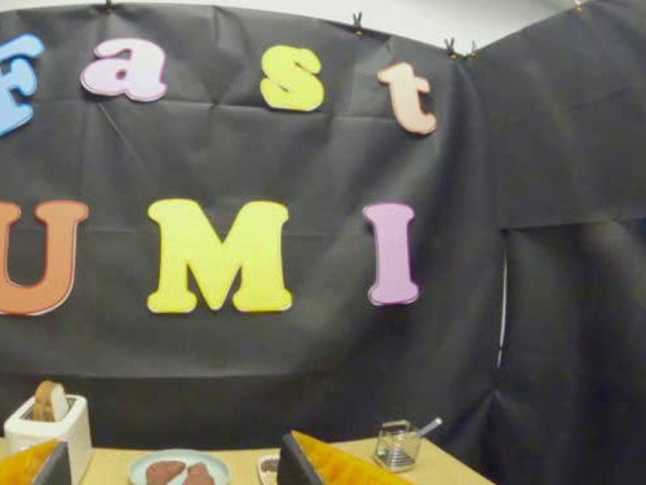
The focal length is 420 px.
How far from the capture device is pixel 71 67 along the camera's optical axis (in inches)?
36.34

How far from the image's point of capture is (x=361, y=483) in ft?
0.353

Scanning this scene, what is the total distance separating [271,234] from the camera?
104.6 centimetres

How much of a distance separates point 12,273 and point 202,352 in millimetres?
505

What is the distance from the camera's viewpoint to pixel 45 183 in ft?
2.795

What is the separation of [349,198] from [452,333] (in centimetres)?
54.7

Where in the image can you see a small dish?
(269, 471)

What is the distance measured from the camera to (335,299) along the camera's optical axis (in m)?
1.078

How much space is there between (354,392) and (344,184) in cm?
63.0

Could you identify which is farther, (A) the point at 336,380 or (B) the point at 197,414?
(A) the point at 336,380

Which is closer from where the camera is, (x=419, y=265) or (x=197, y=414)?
(x=197, y=414)

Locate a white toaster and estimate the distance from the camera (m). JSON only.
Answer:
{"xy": [34, 432], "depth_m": 0.511}

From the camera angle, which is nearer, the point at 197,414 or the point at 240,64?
the point at 197,414

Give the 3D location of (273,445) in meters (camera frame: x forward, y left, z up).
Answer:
(0.950, 0.090, -0.577)

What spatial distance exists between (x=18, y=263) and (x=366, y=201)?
3.007 ft

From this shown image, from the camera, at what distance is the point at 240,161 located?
3.471ft

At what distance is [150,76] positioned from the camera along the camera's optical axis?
3.301 ft

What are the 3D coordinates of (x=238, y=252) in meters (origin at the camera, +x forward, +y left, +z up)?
(1.003, 0.202, -0.028)

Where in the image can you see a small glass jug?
[397,444]

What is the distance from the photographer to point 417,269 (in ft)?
3.958
